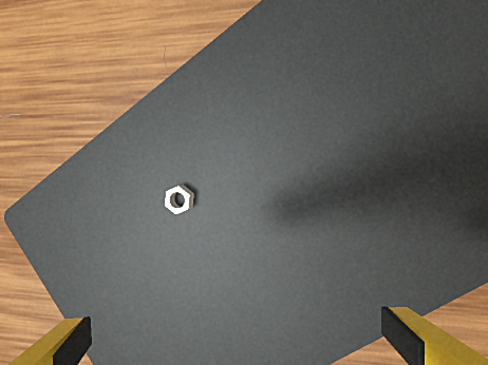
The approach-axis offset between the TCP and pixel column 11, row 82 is 16.8 cm.
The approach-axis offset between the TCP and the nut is 12.7 cm.
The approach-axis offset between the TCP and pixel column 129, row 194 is 14.1 cm.
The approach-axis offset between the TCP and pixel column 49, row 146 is 16.1 cm.
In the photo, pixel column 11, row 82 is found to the left of the gripper.
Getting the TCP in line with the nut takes 3.8 cm left and 3.2 cm up.
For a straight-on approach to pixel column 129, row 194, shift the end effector 6.8 cm left and 3.6 cm up.
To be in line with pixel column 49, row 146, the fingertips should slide 12.9 cm left.
